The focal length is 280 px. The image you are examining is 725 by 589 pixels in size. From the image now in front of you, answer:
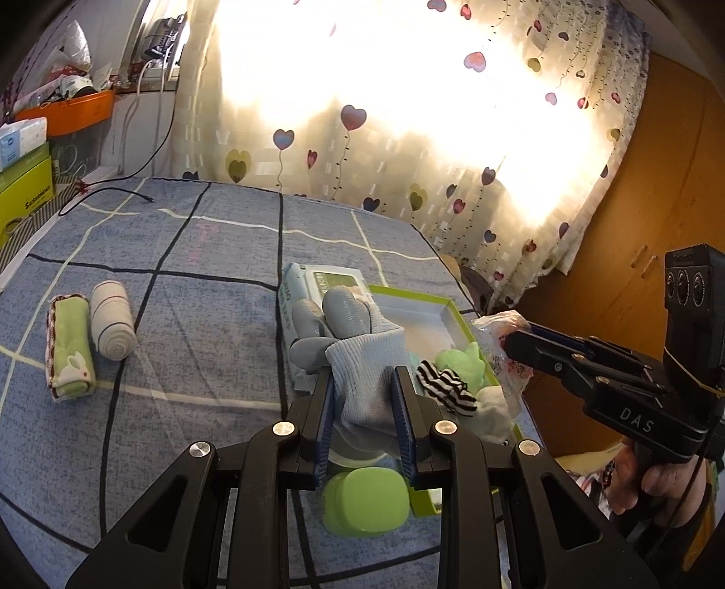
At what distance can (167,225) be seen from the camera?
0.345 meters

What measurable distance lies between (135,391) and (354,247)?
0.409m

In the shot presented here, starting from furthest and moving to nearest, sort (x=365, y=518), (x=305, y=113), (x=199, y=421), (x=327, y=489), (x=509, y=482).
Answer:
(x=305, y=113) → (x=199, y=421) → (x=327, y=489) → (x=365, y=518) → (x=509, y=482)

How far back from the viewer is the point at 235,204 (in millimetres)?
463

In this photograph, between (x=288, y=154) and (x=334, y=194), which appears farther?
(x=334, y=194)

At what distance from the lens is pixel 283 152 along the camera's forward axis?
51.4 centimetres

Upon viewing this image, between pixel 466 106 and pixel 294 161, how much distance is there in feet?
1.561

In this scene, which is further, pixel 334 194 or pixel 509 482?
pixel 334 194

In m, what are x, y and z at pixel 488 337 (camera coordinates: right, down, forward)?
(0.083, 0.021, 0.167)

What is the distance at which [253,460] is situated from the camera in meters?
0.063

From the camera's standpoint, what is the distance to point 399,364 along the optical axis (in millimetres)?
127

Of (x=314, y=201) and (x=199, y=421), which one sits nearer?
(x=199, y=421)

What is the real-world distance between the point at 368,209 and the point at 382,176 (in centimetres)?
9.4

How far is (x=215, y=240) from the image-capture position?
1.209 ft

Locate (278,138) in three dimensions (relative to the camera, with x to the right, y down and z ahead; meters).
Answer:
(-0.167, -0.340, 0.483)

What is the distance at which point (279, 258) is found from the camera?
0.395 m

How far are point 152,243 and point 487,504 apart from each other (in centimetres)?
43.9

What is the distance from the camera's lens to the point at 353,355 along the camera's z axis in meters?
0.115

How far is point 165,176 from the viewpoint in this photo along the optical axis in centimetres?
45.4

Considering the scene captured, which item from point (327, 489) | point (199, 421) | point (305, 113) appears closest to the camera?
point (327, 489)

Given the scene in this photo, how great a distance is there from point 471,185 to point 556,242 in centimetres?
38.2

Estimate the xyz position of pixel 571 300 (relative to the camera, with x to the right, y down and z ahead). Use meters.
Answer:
(0.786, -0.014, 0.820)

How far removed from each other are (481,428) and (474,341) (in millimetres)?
143
